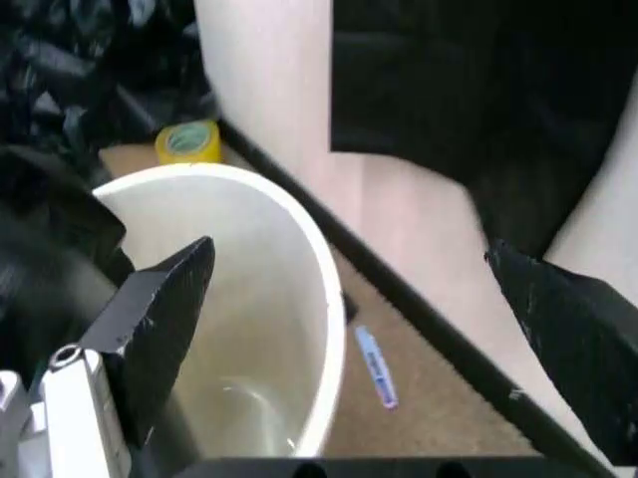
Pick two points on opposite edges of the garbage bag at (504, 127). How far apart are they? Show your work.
True span: about 26.6 cm
Opposite edges: (331, 127), (615, 127)
Span in the image = 615 - 331 = 284 px
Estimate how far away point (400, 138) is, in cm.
37.1
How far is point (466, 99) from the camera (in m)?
0.294
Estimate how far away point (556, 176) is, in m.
0.234
